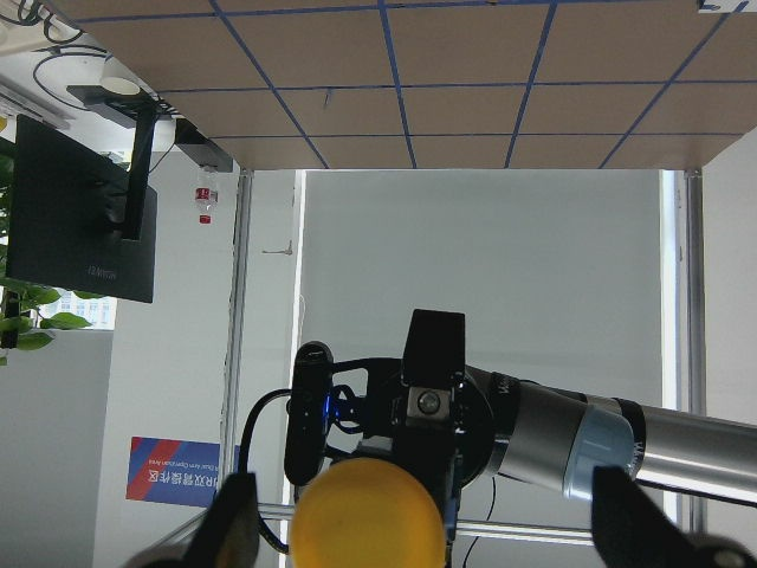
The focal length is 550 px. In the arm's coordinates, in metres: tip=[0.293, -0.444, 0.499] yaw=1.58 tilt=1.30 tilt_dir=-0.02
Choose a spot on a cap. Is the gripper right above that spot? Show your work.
Cap: pixel (368, 518)
Spot straight below the gripper: above the picture
Offset right in the picture ≈ -0.014 m
Offset up in the picture ≈ -0.012 m
Picture right, in the arm's axes = (cos(yaw), sin(yaw)) = (cos(1.58), sin(1.58)) = (-0.009, 1.000)
Picture up, in the arm's axes = (-sin(yaw), cos(yaw)) = (-1.000, -0.009)
Move = offset right * picture right + offset up * picture up = -0.014 * (-0.009, 1.000) + (-0.012) * (-1.000, -0.009) = (0.012, -0.014) m
New position = tip + move = (0.293, -0.444) + (0.012, -0.014) = (0.305, -0.458) m
Distance to move = sqrt(0.012^2 + (-0.014)^2) = 0.018 m
Lined up (within 0.02 m)? 0.018 < 0.02, so yes
